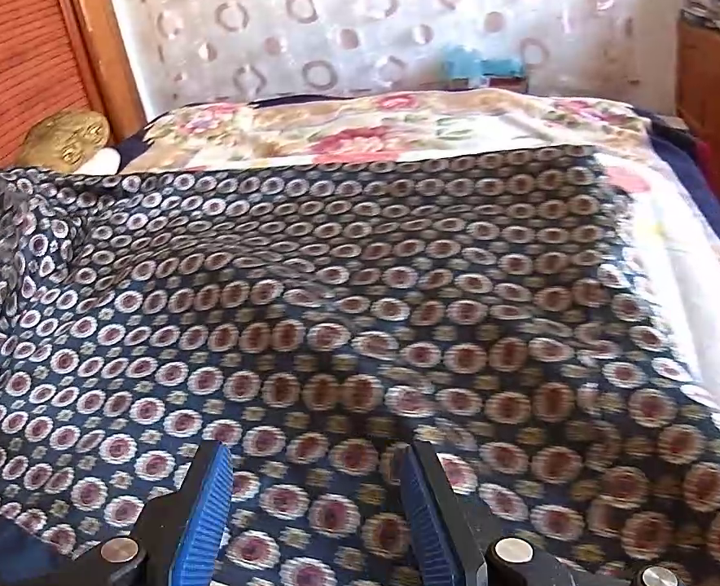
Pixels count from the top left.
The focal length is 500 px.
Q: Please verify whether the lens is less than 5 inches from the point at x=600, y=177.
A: No
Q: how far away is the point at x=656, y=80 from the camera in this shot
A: Looks like 67.5 inches.
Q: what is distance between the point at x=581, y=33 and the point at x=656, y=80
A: About 15.4 inches.
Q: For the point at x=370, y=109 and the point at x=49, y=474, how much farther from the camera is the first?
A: The point at x=370, y=109 is farther by 45.0 inches.
